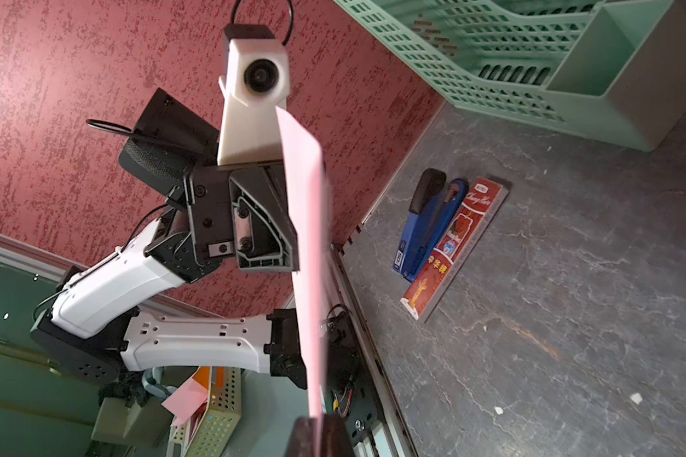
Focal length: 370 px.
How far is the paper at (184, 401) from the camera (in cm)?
87.0
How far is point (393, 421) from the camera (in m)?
0.473
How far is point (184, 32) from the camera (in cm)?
61.3
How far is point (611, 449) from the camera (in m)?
0.283
